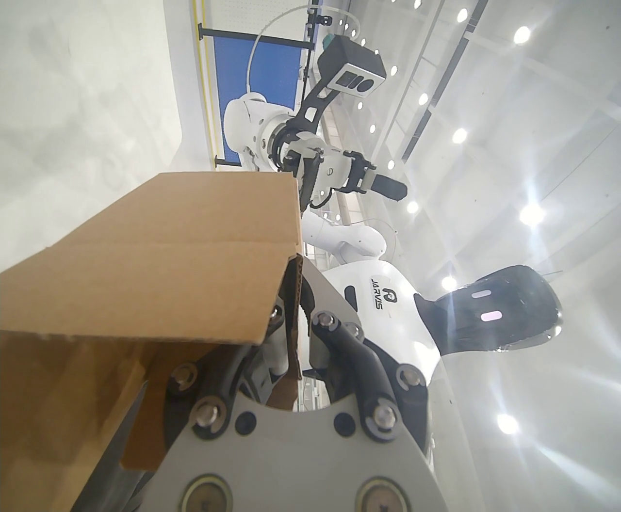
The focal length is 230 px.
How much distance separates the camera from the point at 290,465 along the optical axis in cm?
5.0

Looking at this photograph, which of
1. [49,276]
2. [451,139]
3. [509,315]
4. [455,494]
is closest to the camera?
[49,276]

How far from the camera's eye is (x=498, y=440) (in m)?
3.134

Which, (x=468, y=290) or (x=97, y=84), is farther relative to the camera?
(x=468, y=290)

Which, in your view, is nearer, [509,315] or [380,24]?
[509,315]

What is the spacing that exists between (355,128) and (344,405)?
8.385m

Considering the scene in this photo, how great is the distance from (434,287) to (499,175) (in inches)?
89.99

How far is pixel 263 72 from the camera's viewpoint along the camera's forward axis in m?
2.453

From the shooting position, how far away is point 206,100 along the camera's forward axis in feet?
8.636

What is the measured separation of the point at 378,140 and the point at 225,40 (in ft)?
17.037

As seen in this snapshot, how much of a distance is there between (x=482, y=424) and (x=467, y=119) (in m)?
5.416

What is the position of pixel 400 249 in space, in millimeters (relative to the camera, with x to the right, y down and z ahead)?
(2489, -256, 5504)

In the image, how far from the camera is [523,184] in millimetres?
3490

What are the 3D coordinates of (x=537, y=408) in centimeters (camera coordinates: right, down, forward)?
(323.0, 198.6, 277.7)

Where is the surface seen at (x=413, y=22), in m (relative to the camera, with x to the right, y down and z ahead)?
(2.590, -5.276, 4.701)

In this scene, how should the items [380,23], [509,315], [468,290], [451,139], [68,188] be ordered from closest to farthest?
[68,188]
[509,315]
[468,290]
[451,139]
[380,23]

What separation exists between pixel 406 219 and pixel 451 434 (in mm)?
4318

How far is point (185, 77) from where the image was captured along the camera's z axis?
6.812 ft

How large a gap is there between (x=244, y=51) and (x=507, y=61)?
4.431m

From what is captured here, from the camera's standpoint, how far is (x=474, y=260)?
4081mm

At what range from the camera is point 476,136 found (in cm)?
416.8

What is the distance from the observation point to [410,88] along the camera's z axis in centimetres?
525.9

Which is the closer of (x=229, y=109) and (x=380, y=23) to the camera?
(x=229, y=109)
